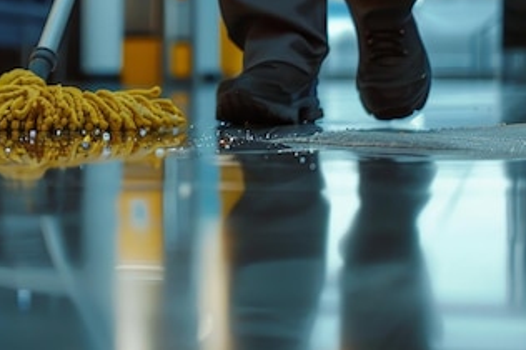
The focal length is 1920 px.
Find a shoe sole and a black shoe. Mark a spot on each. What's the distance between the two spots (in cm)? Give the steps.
Shoe sole: at (265, 110), depth ≈ 194.3 cm
Black shoe: at (268, 97), depth ≈ 196.3 cm
Offset across the image ≈ 1.4 cm
Depth offset = 196.3 - 194.3 = 2.0 cm
Distance = sqrt(offset across the image^2 + depth offset^2) = sqrt(1.4^2 + 2.0^2) = 2.4 cm
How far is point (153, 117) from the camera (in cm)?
186.3
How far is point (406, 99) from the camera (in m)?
2.098
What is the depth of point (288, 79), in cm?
198.6
